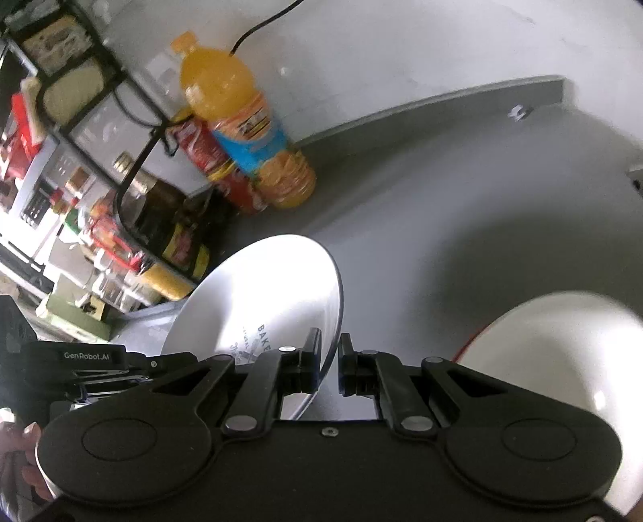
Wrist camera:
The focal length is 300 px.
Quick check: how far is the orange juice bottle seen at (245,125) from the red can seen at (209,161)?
9.7 cm
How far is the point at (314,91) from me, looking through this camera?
35.8 cm
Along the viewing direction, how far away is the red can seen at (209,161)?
37.2 cm
